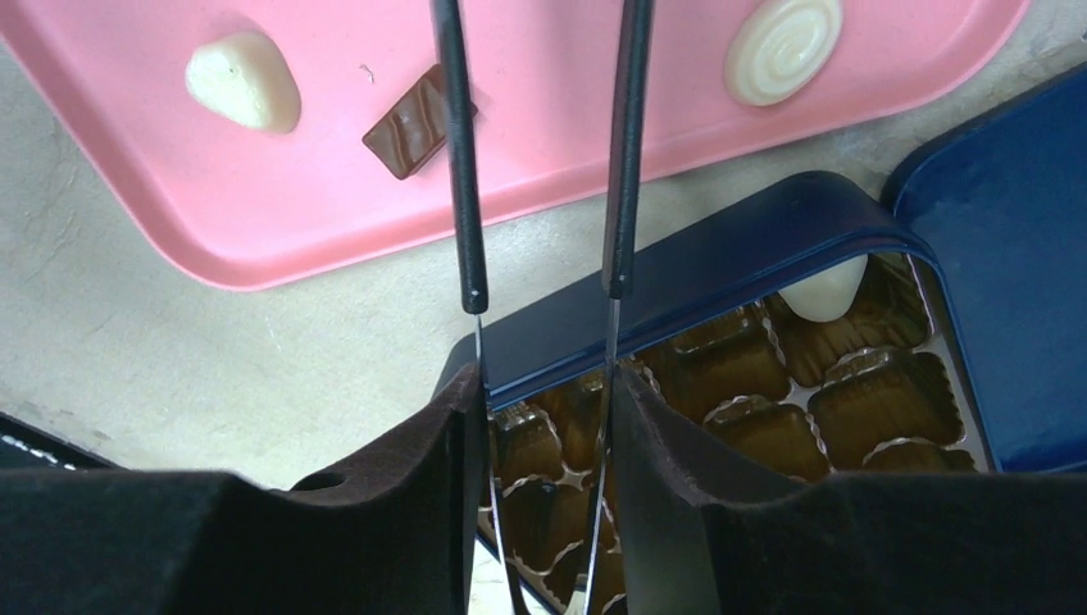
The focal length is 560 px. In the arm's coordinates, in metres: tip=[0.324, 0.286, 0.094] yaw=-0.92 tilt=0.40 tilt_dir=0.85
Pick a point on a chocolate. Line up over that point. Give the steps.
Chocolate: pixel (405, 137)
Going straight down, the gripper lands at: (566, 257)
Error right in the image ≈ -0.052 m
Error up in the image ≈ 0.049 m
Image right, in the arm's axes = (cos(yaw), sin(yaw)) = (cos(-0.92), sin(-0.92)) = (0.606, -0.796)
Image up, in the arm's axes = (-sin(yaw), cos(yaw)) = (0.796, 0.606)
Move = error right × image right + error up × image up = -0.052 × (0.606, -0.796) + 0.049 × (0.796, 0.606) = (0.007, 0.071) m
Goal = tip + move = (0.324, 0.286) + (0.007, 0.071) = (0.331, 0.357) m
Length of the move = √(0.007² + 0.071²) = 0.071 m
Lined up to begin with (within 0.02 m)? 0.071 ≥ 0.02, so no
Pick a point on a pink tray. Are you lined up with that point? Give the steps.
Pink tray: pixel (262, 210)
Going straight down, the gripper lands at: (566, 257)
Error right in the image ≈ -0.119 m
Error up in the image ≈ 0.018 m
Image right, in the arm's axes = (cos(yaw), sin(yaw)) = (cos(-0.92), sin(-0.92)) = (0.606, -0.796)
Image up, in the arm's axes = (-sin(yaw), cos(yaw)) = (0.796, 0.606)
Move = error right × image right + error up × image up = -0.119 × (0.606, -0.796) + 0.018 × (0.796, 0.606) = (-0.058, 0.106) m
Goal = tip + move = (0.324, 0.286) + (-0.058, 0.106) = (0.266, 0.392) m
Length of the move = √((-0.058)² + 0.106²) = 0.121 m
Lined up (within 0.02 m)? 0.121 ≥ 0.02, so no
